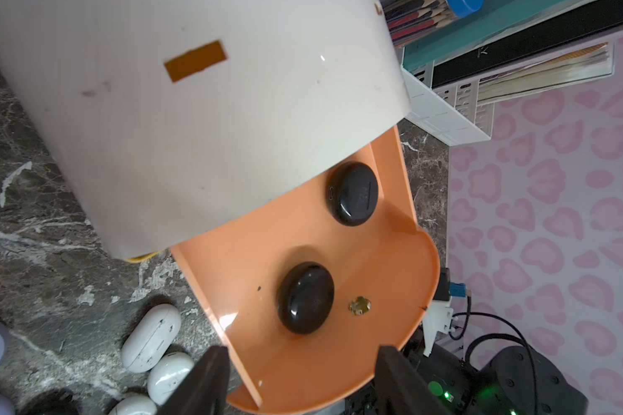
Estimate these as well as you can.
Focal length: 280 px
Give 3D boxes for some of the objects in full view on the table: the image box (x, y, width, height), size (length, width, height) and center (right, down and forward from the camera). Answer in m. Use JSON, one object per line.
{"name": "white oval case", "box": [120, 304, 61, 68], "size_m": [0.065, 0.036, 0.024], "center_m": [-0.171, 0.127, 0.298]}

